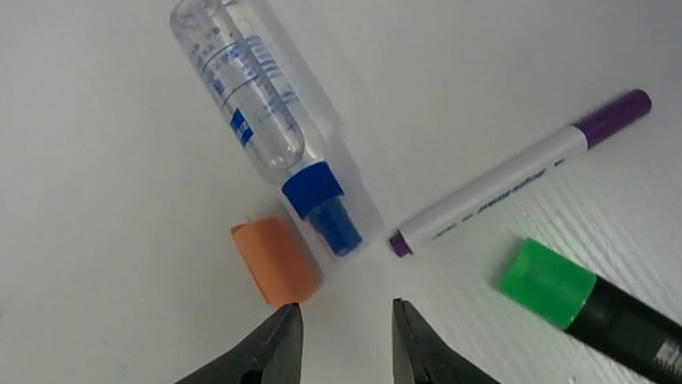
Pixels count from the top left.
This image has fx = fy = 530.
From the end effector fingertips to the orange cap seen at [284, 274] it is 8.3 centimeters.
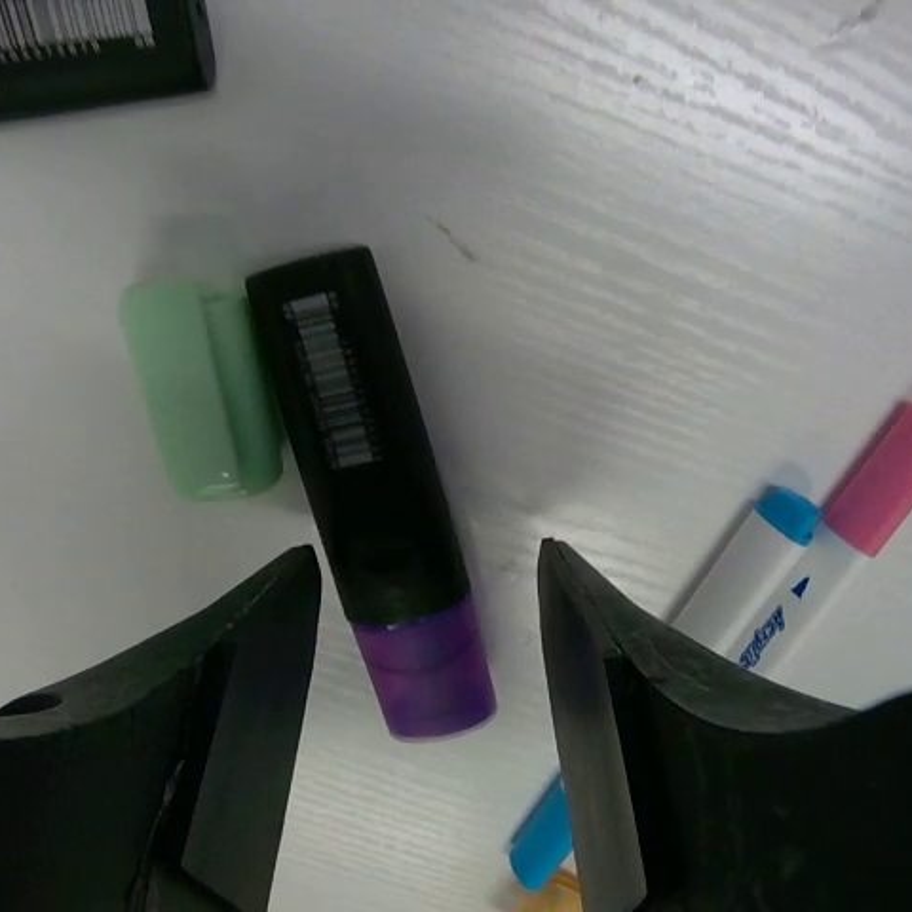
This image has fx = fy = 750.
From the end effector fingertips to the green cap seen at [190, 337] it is 6.1 centimeters.
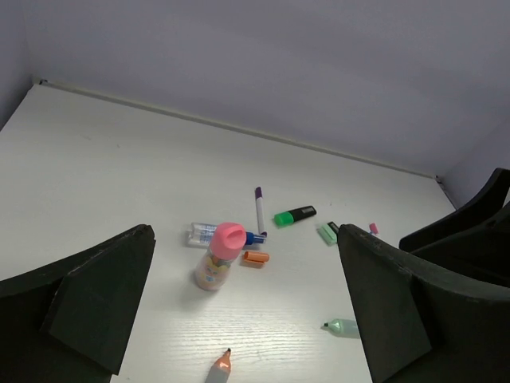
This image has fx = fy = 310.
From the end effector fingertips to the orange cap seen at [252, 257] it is 37.3 centimeters.
